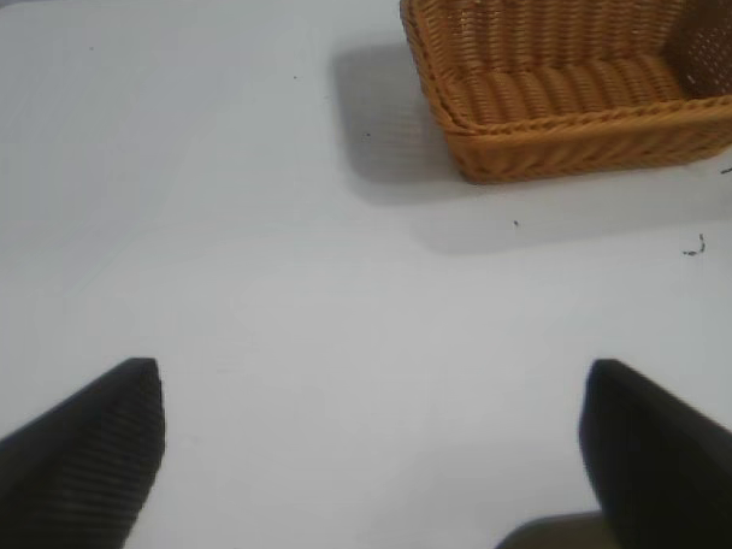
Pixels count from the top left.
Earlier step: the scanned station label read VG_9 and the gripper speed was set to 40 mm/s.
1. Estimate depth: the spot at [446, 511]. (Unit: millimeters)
317 mm
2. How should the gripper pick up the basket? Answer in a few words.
Gently pinch its rim.
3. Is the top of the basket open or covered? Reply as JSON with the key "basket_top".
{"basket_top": "open"}
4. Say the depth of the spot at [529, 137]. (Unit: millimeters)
371 mm
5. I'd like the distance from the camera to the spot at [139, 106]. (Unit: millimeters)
505 mm
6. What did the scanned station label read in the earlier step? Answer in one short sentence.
The station label read VG_9.
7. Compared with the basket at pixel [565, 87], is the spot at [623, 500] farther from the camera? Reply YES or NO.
NO
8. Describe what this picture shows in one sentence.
A brown wicker basket sits on a white surface with a few small dark marks, and dark gripper fingers show at the lower left and right.
